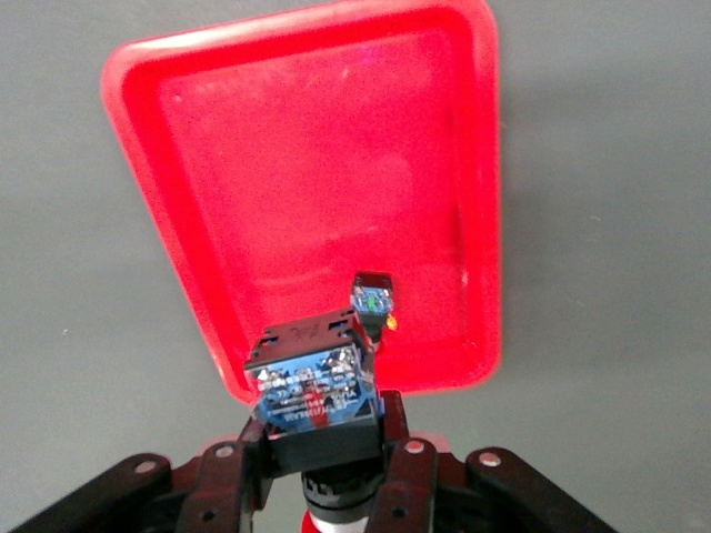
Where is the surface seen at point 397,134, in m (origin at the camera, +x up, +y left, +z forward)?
(0.102, -0.029, 0.322)

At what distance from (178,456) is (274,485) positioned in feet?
0.40

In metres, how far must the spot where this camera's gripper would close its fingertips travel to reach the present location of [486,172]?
0.23

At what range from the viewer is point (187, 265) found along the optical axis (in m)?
0.36

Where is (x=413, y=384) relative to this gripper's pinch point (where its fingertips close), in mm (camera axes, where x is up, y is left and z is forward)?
(-47, -63, 251)

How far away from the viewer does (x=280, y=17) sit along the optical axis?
0.27 metres

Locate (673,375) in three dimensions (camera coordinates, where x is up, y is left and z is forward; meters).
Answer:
(-0.105, -0.316, 0.428)

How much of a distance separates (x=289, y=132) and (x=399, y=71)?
0.09m

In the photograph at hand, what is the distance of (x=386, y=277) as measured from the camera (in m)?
0.38

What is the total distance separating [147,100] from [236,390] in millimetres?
269

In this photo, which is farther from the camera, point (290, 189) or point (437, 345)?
point (437, 345)

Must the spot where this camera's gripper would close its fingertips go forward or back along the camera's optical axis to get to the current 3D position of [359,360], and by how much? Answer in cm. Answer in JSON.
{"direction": "back", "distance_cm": 3.6}

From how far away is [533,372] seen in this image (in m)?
0.43

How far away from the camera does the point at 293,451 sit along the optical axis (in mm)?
131

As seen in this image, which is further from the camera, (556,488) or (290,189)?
(290,189)

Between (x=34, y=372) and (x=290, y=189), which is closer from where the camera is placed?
(x=290, y=189)

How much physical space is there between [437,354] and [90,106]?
1.179ft

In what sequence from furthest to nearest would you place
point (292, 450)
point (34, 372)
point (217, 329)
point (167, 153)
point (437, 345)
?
1. point (34, 372)
2. point (437, 345)
3. point (217, 329)
4. point (167, 153)
5. point (292, 450)

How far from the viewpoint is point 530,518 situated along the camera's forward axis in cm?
8.9

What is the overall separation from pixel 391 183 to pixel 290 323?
0.21 meters

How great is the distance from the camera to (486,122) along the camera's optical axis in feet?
0.97

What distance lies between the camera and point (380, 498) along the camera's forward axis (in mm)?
90

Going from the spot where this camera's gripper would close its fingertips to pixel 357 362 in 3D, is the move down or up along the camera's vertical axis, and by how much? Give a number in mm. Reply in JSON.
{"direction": "up", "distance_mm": 35}

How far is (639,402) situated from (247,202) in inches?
17.38

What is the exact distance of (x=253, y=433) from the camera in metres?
0.13

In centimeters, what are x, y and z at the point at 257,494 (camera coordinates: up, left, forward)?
(-6.5, 3.0, 12.4)

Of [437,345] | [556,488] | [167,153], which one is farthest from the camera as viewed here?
[437,345]
